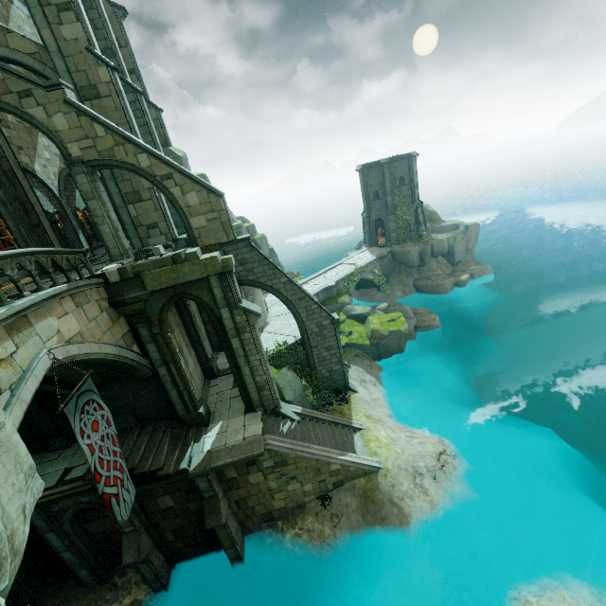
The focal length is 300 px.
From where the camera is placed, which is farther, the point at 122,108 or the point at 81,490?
the point at 122,108

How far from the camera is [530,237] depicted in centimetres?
6775

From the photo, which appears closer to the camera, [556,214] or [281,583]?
[281,583]

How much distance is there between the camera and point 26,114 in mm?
12664

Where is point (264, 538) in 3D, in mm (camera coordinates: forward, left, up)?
(14234, 1802, -11054)

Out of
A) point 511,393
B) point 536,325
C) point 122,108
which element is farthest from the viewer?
point 536,325

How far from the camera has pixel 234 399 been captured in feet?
52.7

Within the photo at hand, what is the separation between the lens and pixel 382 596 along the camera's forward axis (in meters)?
11.8

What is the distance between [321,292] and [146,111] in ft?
61.8

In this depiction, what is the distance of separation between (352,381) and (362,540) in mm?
9467

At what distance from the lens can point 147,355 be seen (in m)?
13.3

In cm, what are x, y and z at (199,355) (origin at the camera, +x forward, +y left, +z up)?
(1756, 601, -305)

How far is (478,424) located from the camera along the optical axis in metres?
17.7

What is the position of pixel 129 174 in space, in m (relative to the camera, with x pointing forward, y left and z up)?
(17.62, 10.11, 7.46)

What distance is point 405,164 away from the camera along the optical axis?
34125 mm

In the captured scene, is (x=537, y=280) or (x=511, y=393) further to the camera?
(x=537, y=280)

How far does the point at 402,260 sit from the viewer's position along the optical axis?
35.0 metres

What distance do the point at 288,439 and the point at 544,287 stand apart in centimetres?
5020

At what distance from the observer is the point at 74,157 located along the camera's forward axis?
44.1 ft

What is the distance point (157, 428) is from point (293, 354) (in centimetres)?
890

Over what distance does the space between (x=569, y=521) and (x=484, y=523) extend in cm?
323

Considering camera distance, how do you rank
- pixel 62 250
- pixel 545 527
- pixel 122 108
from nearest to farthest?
1. pixel 62 250
2. pixel 545 527
3. pixel 122 108

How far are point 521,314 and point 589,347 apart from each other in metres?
6.79
